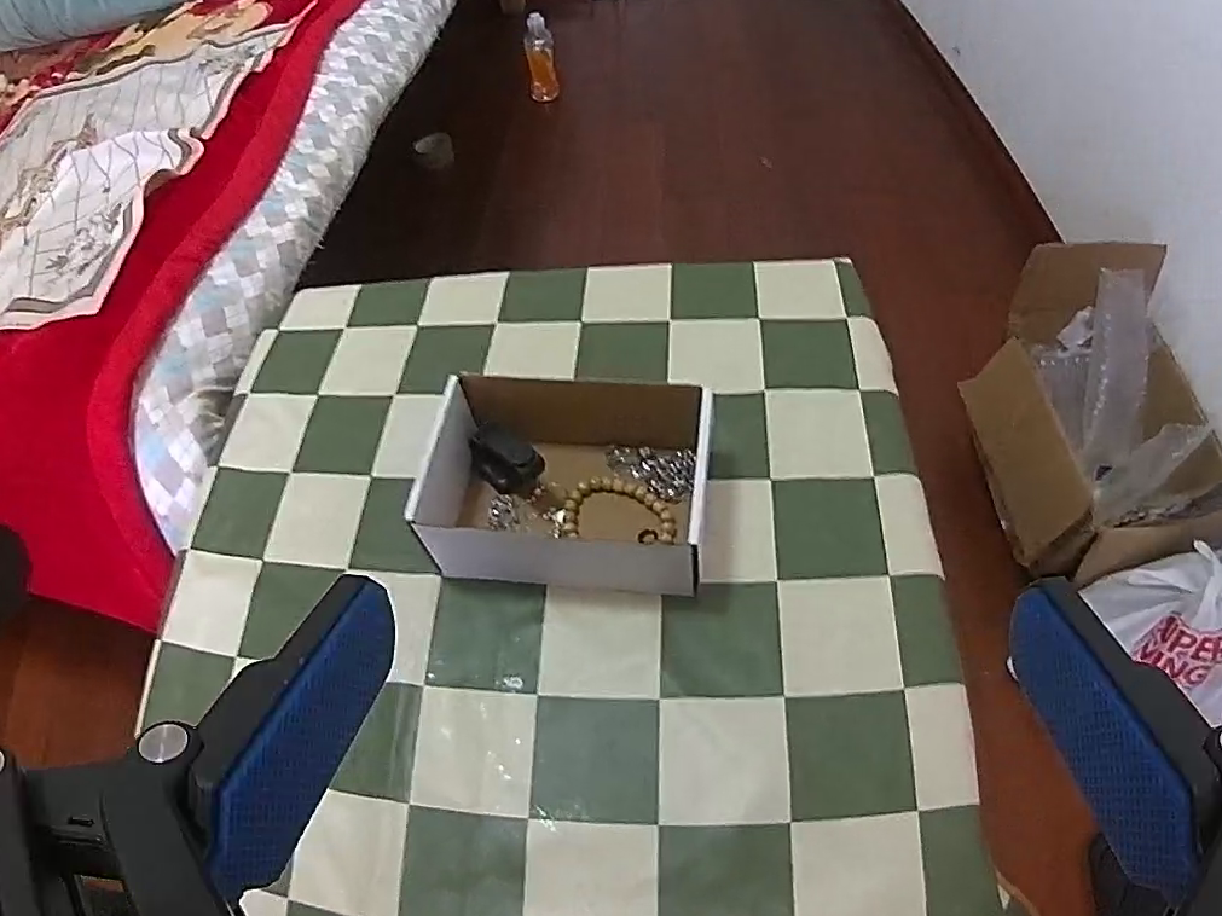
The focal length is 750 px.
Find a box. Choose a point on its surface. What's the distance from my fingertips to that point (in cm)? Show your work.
Where the fingertips would meet: at (705, 574), depth ≈ 12.9 cm
Box: at (568, 423), depth ≈ 53.5 cm
Ahead = object depth − fingertip depth = 53.5 − 12.9 = 40.6 cm
Right of the fingertips ≈ -9.6 cm
Down from the fingertips ≈ 0.3 cm
Straight-line distance = √(ahead² + right² + down²) = √(40.6² + (-9.6)² + 0.3²) = 41.7 cm
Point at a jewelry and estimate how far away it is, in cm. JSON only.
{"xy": [642, 494], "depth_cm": 52.1}
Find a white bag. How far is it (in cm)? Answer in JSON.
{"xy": [1165, 614], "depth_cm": 69.3}
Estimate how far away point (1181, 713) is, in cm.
7.0
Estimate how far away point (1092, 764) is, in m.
0.079
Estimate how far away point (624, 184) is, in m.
1.551
